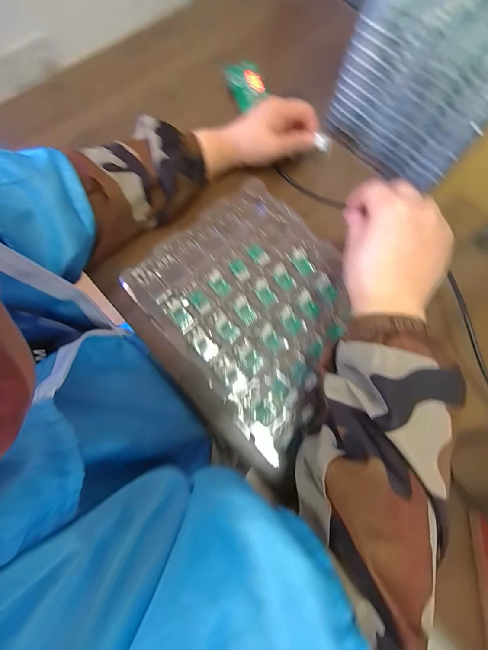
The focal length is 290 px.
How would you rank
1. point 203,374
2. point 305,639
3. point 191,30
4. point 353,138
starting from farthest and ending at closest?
point 191,30, point 353,138, point 203,374, point 305,639

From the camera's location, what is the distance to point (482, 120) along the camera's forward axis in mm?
270

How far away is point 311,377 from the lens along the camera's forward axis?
30.0cm

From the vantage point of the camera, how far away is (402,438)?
0.532 ft

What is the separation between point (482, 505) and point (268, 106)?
0.445 metres

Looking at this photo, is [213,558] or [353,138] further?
[353,138]

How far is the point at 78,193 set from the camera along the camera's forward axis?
0.967 ft

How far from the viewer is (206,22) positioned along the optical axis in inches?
16.87

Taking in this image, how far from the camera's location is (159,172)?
0.309m

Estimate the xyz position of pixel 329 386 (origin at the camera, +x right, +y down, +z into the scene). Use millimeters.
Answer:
(58, 41, 195)

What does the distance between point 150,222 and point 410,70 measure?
1.018 ft

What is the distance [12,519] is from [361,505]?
0.568 feet

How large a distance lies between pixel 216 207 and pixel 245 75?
22.3 cm

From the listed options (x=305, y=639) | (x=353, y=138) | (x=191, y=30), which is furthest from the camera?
(x=191, y=30)

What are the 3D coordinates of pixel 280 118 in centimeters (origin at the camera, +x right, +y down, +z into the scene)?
(4.2, -23.7, 33.0)

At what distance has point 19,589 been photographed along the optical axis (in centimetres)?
11.2

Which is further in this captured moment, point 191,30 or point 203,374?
point 191,30

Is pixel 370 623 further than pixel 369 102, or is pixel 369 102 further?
pixel 369 102

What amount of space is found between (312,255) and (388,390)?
20.8 cm

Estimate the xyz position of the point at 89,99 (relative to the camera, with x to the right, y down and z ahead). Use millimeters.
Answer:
(-209, -304, 389)

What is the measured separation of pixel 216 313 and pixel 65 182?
200 mm

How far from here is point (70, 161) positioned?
0.292 m

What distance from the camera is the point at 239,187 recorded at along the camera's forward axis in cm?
35.3
